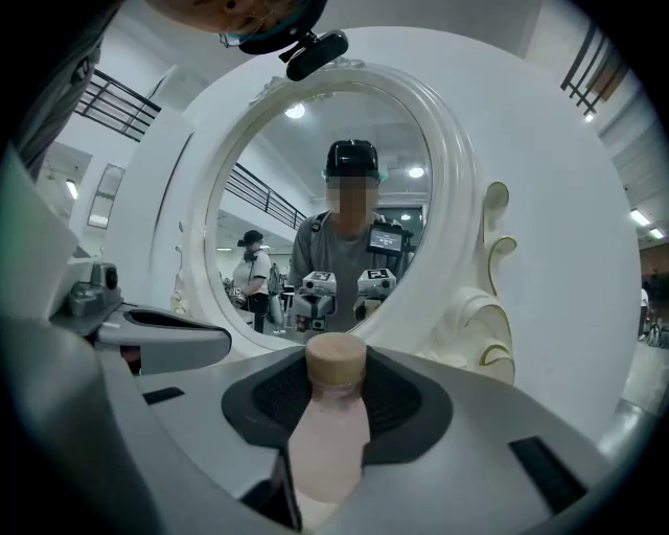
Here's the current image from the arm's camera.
Operator: If I drew a straight line from the point at 367,364 to the point at 392,387, how long would it be in centimetres? Tell me briefly.
Robot: approx 2.3cm
Operator: checking depth order, the point at 367,364 or the point at 322,251 nearer the camera? Tell me briefly.
Robot: Going with the point at 367,364.
Operator: Straight-line distance, the point at 237,177 to the point at 381,374 in centimetres? Answer in a sentence.
Robot: It comes to 472.9cm.
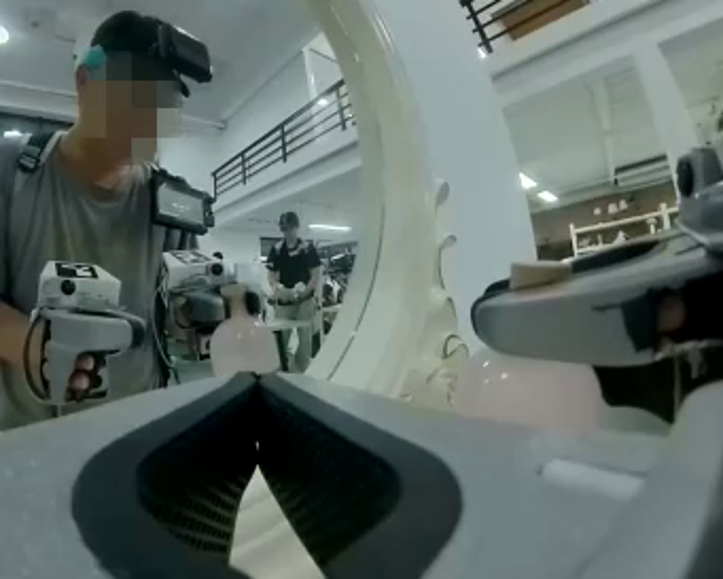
Operator: If I drew a straight line from the point at 111,446 to the point at 179,391, how long would it be in centimetres? Tell me briefly.
Robot: approx 3.5cm
Operator: checking depth order, the point at 11,196 or the point at 418,448 nearer the camera? Tell me briefly.
Robot: Going with the point at 418,448.
Operator: Straight-line distance, the point at 11,196 to the point at 526,49 in centimetres? Answer in a sentence.
Robot: It comes to 369.6cm.
